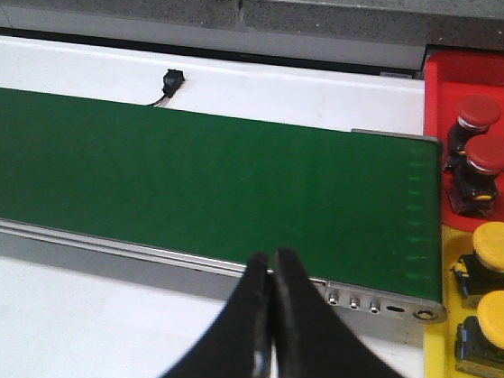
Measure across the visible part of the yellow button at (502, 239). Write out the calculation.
Physical span ≈ 3.6 cm
Endpoints: (502, 222), (502, 271)
Span in pixels = 271 − 222 = 49 px
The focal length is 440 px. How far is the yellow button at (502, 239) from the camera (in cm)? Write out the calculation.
Distance = focal length × physical span / span in pixels = 440 × 3.6 / 49 = 32.3 cm
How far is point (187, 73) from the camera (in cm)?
58.6
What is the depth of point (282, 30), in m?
0.54
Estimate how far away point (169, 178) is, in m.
0.38
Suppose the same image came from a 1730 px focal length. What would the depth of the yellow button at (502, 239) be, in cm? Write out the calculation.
Distance = focal length × physical span / span in pixels = 1730 × 3.6 / 49 = 127.1 cm
